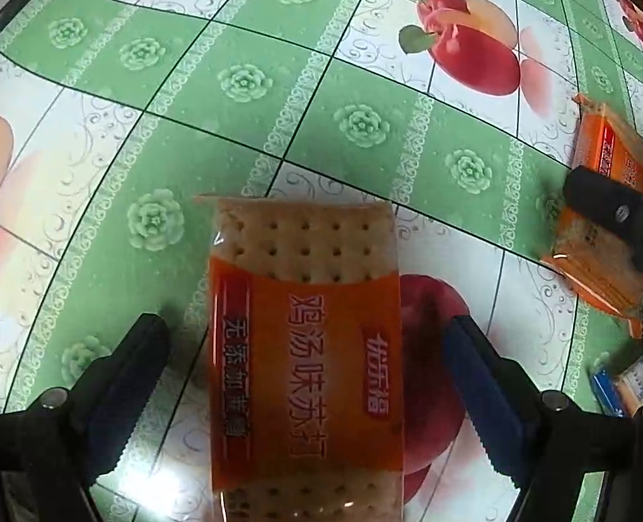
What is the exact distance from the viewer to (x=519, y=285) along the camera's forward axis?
0.141 metres

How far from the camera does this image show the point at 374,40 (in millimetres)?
159

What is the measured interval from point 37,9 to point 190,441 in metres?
0.206

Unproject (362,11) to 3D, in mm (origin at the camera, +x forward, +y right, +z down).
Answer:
(163, 22, -122)

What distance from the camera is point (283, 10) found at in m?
0.155

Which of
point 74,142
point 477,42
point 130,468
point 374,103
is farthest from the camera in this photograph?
point 477,42

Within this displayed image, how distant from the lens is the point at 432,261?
0.137 m

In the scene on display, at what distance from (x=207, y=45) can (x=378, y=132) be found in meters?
0.083

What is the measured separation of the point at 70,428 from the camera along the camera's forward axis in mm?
64

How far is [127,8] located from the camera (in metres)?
0.143

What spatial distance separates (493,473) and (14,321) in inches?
7.29

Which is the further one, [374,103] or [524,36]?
[524,36]

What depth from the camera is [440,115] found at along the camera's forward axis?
154mm

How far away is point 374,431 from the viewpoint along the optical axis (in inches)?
3.99

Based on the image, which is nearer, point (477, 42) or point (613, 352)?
point (613, 352)

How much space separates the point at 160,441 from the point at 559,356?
6.04 inches

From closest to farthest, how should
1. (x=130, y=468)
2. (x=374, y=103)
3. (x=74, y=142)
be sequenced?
(x=130, y=468) < (x=74, y=142) < (x=374, y=103)

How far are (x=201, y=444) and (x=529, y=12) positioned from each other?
295 mm

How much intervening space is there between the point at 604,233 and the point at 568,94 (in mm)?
99

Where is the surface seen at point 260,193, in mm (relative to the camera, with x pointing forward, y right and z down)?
(132, -21, -23)

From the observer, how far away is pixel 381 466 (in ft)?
0.327

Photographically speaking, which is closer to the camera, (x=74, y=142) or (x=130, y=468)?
(x=130, y=468)

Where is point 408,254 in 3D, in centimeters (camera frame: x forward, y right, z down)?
(13.6, 3.1, -0.2)
